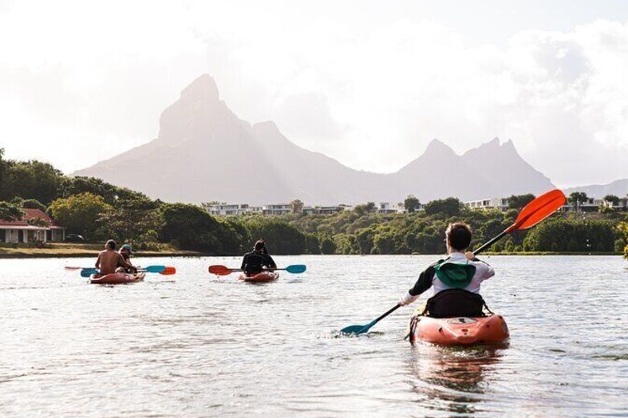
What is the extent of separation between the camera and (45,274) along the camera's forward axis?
4298 cm

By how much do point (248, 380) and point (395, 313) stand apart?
33.4 ft

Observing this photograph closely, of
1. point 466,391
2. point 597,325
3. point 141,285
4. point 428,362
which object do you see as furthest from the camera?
point 141,285

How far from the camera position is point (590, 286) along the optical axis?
1296 inches

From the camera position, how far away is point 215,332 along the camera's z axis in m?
15.6

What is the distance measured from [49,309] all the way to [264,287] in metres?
11.9

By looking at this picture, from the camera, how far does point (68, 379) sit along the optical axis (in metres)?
10.0

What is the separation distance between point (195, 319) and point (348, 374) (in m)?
8.80

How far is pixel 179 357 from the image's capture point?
12.0 metres

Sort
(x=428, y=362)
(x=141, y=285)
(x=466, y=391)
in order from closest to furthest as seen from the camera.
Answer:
(x=466, y=391), (x=428, y=362), (x=141, y=285)

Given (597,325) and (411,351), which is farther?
(597,325)

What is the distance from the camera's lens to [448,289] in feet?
40.0

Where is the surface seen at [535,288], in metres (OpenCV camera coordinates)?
(9.02, 3.23, 32.54)

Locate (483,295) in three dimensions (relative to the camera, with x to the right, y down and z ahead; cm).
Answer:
(609, 310, 2871)

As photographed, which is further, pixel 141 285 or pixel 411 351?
pixel 141 285

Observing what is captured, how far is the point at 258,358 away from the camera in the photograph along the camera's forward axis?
1177 cm

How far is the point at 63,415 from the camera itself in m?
7.95

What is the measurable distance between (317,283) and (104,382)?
27.3 m

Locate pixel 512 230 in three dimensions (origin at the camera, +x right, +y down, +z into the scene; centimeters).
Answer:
(387, 41, 1560)

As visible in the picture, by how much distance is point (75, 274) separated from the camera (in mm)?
44253

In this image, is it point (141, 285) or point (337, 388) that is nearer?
point (337, 388)

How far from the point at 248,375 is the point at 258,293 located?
58.1 ft

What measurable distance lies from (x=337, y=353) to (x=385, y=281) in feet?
90.5
